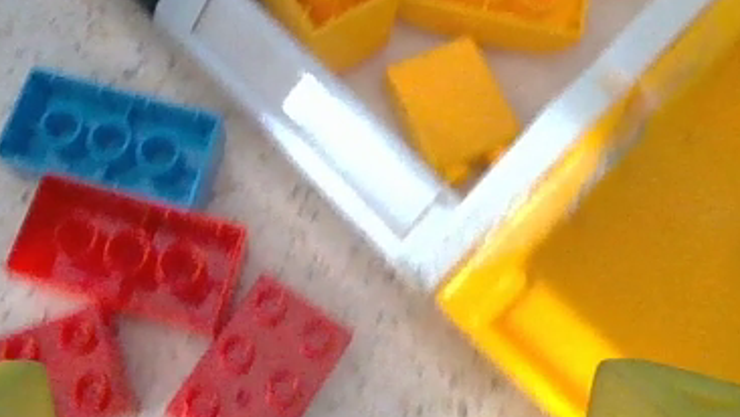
[request] With the white bin at [346, 144] as the fixed target, is the yellow-orange bin at [548, 322] moved down or up in the image?
(A) down (B) up
[reply] (B)
[request] How should the gripper move laterally to line up with the yellow-orange bin at [548, 322]: to the right or to the left?
(A) right (B) left
[reply] (A)
[request] To reach the yellow-orange bin at [548, 322], which way would the white bin at [346, 144] need to slide across the image, right or left?
(A) left (B) right
[reply] (B)
